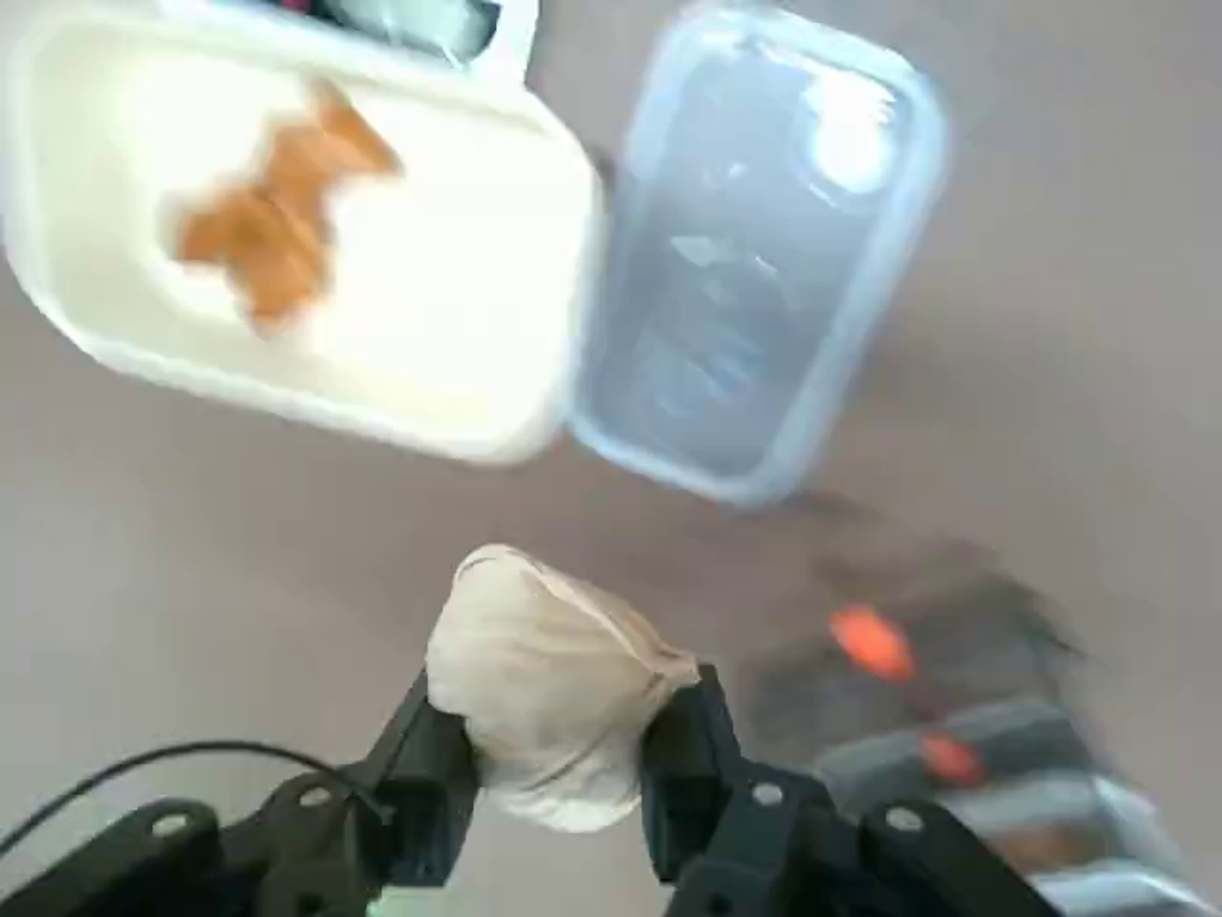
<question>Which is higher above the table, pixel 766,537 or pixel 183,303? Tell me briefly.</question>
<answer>Of pixel 766,537 and pixel 183,303, pixel 183,303 is higher.</answer>
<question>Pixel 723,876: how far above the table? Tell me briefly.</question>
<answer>Measured up from the table, pixel 723,876 is at 26.3 cm.</answer>
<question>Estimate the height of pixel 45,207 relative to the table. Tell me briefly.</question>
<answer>Pixel 45,207 is 8.7 cm above the table.</answer>
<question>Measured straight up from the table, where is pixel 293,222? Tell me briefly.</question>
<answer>Pixel 293,222 is 5.2 cm above the table.</answer>
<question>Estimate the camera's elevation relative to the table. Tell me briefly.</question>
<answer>The lens's height over the table is 32.2 cm.</answer>
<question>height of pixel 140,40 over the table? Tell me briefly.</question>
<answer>Pixel 140,40 is 7.0 cm above the table.</answer>
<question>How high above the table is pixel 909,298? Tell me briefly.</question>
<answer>Relative to the table, the height of pixel 909,298 is 0.0 cm.</answer>
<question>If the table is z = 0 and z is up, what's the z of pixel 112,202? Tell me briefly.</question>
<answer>Pixel 112,202 is 6.3 cm above the table.</answer>
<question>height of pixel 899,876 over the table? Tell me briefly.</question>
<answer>Relative to the table, the height of pixel 899,876 is 25.6 cm.</answer>
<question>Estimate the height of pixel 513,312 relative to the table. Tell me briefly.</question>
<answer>Pixel 513,312 is 3.9 cm above the table.</answer>
